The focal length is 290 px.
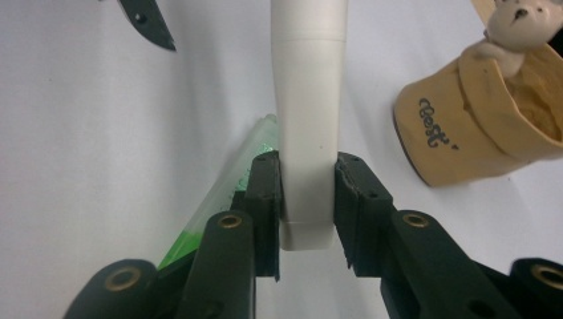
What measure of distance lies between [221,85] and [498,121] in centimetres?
15.6

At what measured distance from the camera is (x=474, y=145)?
6.30 inches

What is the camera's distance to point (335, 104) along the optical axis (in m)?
0.086

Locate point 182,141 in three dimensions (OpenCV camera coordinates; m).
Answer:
(-0.055, -0.010, 0.162)

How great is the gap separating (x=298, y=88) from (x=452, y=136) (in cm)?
13.0

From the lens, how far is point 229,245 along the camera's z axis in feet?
0.205

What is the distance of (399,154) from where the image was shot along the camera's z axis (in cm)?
20.6

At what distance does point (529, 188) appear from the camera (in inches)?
9.20

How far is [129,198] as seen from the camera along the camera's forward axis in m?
0.142

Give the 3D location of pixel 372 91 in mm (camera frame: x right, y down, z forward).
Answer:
(71, -53, 224)

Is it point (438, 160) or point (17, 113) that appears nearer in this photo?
point (17, 113)

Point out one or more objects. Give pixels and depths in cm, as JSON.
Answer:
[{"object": "white cylinder", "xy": [307, 100], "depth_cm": 8.2}]

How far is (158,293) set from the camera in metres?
0.060

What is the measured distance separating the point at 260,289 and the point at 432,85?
0.515ft

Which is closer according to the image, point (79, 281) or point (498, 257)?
point (79, 281)

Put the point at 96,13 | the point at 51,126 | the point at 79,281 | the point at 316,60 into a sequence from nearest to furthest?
the point at 316,60 → the point at 79,281 → the point at 51,126 → the point at 96,13

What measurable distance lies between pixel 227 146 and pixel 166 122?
0.121 feet

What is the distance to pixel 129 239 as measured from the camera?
13.5 cm
